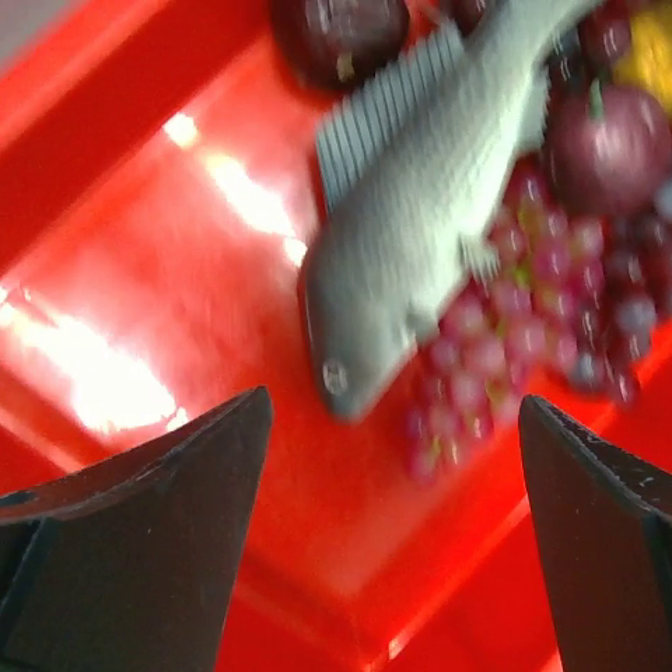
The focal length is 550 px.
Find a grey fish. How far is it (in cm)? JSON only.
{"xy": [419, 153], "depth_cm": 19.9}
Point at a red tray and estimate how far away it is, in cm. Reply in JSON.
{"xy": [144, 206], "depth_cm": 22.3}
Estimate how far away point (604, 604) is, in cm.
8.3
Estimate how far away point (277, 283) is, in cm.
24.3
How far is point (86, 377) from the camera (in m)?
0.227
